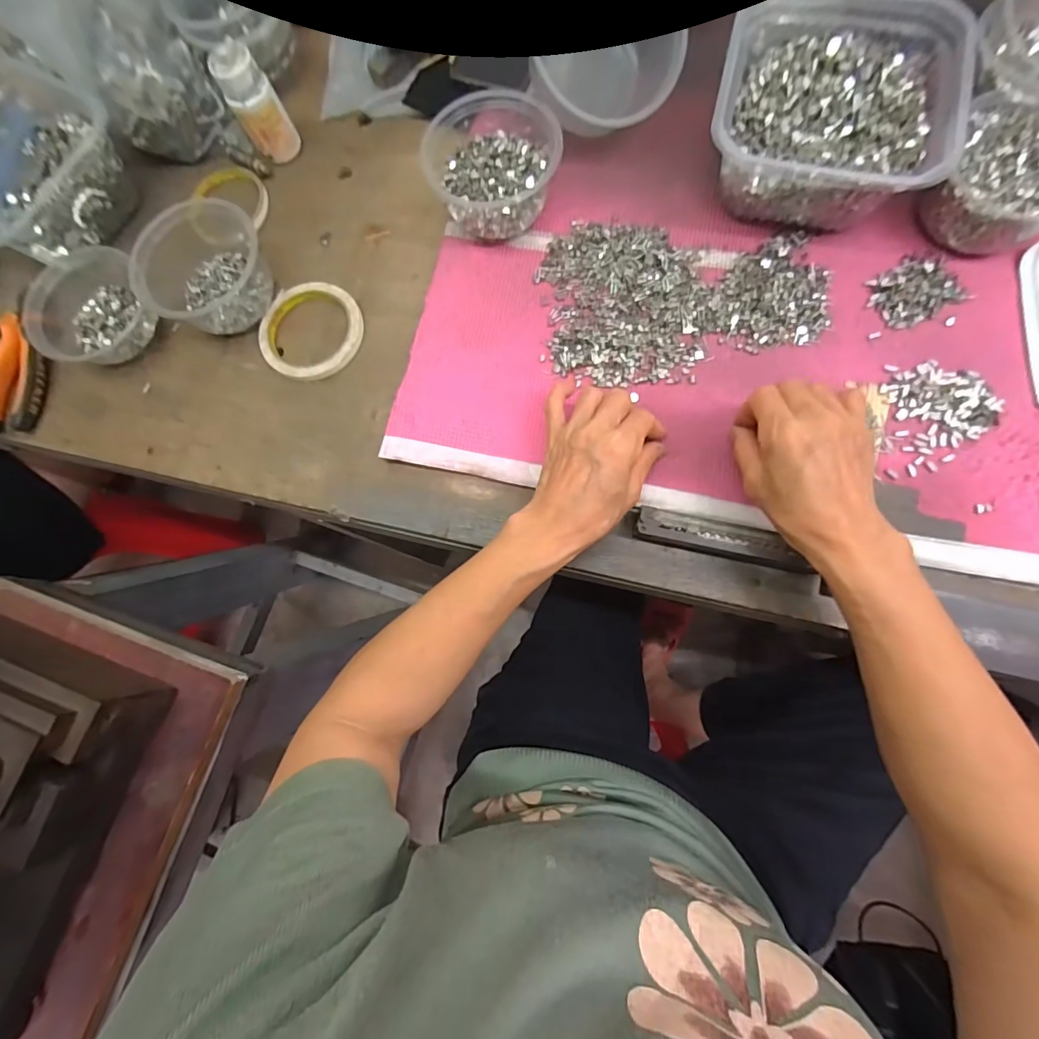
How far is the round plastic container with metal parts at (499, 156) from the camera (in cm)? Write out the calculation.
Edges: (490, 89), (490, 243)
Actual size ≈ 13.7 cm
Size in pixels = 243 − 89 = 154 px
Focal length ≈ 480 px
Distance from the camera = focal length × actual size / size in pixels = 480 × 13.7 / 154 = 42.7 cm
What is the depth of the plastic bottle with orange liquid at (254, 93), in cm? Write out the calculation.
Edges: (217, 44), (291, 161)
Actual size ≈ 13.5 cm
Size in pixels = √((291 − 217)² + (161 − 44)²) = 138 px
Distance from the camera = focal length × actual size / size in pixels = 480 × 13.5 / 138 = 47.0 cm
